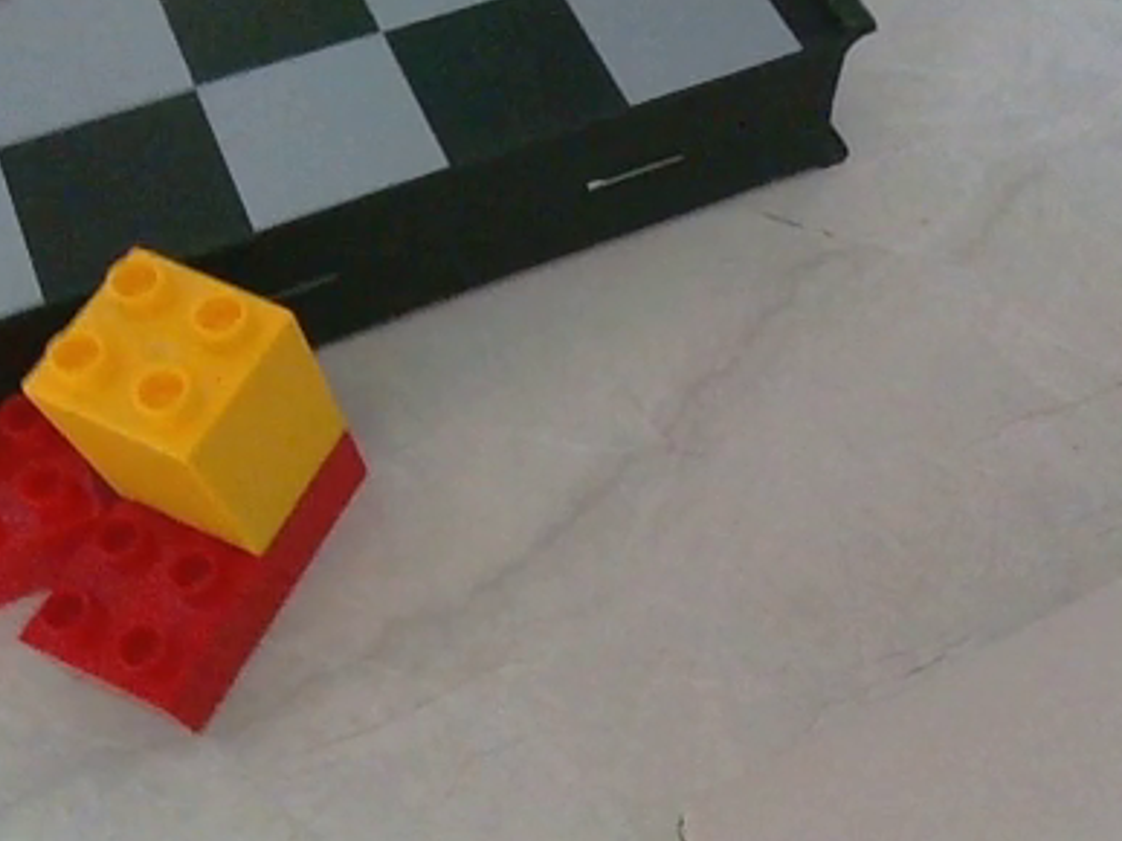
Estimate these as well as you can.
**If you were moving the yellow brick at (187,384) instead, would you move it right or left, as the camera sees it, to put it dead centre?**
right

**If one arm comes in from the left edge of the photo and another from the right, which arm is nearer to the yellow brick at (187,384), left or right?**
left

